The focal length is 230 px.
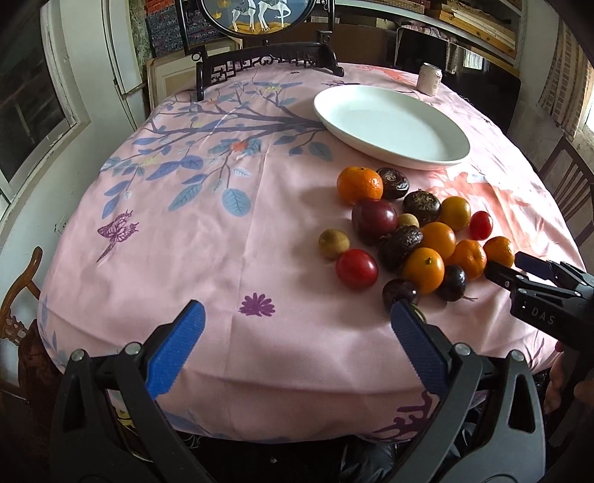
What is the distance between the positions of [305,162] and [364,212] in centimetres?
11.7

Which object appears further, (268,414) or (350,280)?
(350,280)

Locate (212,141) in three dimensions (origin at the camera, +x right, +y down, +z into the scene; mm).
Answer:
(-125, -140, 302)

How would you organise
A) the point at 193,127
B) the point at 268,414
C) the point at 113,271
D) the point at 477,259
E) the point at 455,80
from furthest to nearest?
the point at 455,80 → the point at 193,127 → the point at 113,271 → the point at 477,259 → the point at 268,414

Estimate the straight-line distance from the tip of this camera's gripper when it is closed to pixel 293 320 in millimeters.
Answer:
35

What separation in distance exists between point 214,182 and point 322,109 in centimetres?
19.2

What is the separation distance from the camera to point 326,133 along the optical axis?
0.298m

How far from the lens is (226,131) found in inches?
12.55

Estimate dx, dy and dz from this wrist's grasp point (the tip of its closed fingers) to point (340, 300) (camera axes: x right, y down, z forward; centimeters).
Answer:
(3.3, 1.4, 3.4)

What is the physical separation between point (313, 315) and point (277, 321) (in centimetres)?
2.6

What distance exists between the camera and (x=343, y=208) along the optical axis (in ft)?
0.717

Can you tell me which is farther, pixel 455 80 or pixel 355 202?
pixel 455 80

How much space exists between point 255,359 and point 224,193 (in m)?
0.169

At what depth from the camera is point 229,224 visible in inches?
8.22

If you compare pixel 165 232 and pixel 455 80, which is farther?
pixel 455 80

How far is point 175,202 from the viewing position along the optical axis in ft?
0.750

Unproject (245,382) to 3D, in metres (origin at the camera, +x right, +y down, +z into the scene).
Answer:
(-0.034, 0.095, 0.124)

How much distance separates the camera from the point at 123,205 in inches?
9.16

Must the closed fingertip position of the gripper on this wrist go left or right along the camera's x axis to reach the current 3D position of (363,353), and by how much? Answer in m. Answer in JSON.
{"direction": "right", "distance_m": 0.045}

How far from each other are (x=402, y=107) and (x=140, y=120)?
5.061ft

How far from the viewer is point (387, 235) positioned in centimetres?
17.3

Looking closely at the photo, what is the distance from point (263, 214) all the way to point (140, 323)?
0.151 metres

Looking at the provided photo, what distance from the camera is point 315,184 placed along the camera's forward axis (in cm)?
23.9

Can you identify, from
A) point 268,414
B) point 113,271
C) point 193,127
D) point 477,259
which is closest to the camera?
point 268,414

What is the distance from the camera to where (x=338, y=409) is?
0.111 metres

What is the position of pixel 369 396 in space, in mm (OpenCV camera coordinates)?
(47, 103, 114)

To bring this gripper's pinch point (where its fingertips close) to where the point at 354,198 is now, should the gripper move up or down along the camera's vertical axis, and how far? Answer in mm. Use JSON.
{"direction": "up", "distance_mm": 68}
